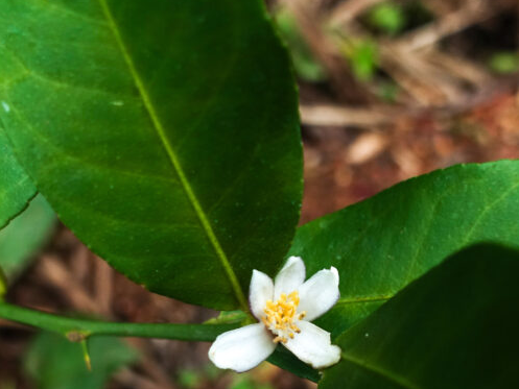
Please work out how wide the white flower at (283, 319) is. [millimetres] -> My estimate is 29 millimetres.
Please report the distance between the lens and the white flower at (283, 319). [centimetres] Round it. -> I'd say 17 centimetres.
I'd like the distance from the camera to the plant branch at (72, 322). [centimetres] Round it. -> It's 19 centimetres away.
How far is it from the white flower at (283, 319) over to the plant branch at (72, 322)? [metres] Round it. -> About 0.05 metres apart.
